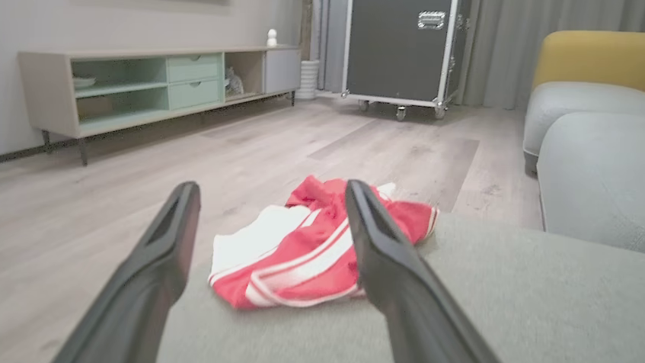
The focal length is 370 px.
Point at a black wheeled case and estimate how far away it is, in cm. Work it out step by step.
Pixel: (407, 9)
Endpoints: (349, 8), (456, 17)
Span in the image = √((456 − 349)² + (17 − 8)²) = 107 px
True span ≈ 69.7 cm
Depth = focal length × true span ÷ span in the image = 370 × 69.7 ÷ 107 = 241.0 cm
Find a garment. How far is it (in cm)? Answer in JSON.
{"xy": [308, 245], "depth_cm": 37.4}
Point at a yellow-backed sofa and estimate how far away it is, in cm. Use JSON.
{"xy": [643, 71], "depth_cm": 207.0}
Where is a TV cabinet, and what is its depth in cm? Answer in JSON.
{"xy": [148, 85], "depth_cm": 191.5}
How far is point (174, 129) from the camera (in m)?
2.379
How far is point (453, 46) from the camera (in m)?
2.471
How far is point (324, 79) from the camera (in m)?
3.926
